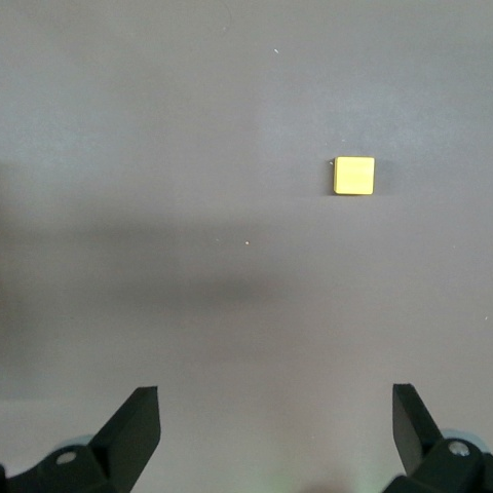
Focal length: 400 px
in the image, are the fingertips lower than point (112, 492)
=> No.
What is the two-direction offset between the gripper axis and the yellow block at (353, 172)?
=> 0.085 meters to the right, 0.119 meters up.
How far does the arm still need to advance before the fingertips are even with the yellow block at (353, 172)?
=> 0.394 meters.
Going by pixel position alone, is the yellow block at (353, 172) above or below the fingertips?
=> Above.
